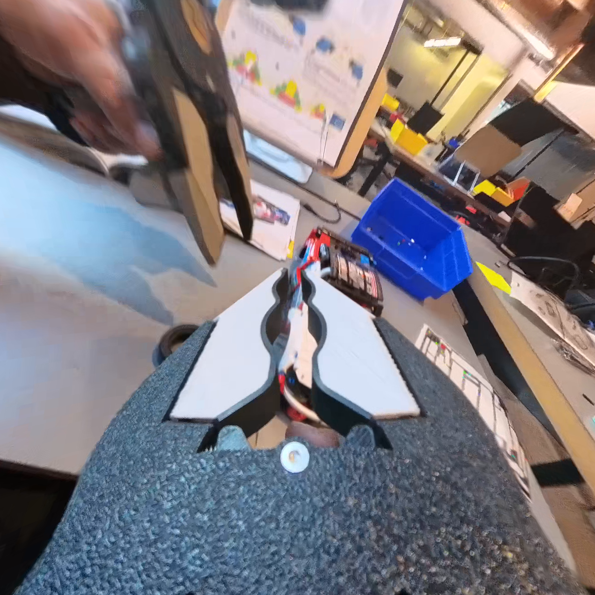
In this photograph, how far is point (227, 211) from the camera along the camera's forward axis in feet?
1.18

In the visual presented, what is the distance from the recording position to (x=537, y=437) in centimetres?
147.6

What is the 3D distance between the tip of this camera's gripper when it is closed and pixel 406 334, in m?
0.32

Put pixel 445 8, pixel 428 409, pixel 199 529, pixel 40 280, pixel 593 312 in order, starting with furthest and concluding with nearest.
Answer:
pixel 445 8 > pixel 593 312 > pixel 40 280 > pixel 428 409 > pixel 199 529

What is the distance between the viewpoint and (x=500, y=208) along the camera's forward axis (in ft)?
5.94

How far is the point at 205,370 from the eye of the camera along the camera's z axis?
0.07 meters

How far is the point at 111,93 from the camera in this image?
135mm

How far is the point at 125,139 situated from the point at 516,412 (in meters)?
0.60

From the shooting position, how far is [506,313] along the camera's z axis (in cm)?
44.0

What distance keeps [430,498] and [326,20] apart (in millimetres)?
701

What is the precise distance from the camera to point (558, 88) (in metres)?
4.58

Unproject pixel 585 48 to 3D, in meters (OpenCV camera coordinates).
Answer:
(5.030, -4.338, 4.355)

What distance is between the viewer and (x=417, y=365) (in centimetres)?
7.8

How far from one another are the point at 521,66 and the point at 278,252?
740.2 centimetres

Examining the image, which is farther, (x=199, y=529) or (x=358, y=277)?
(x=358, y=277)

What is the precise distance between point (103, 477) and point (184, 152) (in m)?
0.15

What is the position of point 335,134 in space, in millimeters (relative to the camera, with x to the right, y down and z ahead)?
(80, -347, 531)

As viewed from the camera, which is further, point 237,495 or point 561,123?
point 561,123

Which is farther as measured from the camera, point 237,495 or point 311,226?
point 311,226

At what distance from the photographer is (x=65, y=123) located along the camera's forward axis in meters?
0.17

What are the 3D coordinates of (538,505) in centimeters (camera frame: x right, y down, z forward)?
(28.8, 24.9, 29.8)

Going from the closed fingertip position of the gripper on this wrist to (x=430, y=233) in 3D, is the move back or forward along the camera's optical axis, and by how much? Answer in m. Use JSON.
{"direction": "forward", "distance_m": 0.516}

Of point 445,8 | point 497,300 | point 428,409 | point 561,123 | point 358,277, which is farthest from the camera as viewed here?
point 445,8

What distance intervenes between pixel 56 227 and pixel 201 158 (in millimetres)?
200

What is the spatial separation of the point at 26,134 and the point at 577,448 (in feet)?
2.48

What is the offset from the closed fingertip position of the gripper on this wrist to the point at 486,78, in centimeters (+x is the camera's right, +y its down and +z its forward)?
(365.7, -423.7, 468.8)

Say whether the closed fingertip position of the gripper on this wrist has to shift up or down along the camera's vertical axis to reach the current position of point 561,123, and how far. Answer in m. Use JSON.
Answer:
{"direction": "up", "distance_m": 0.918}
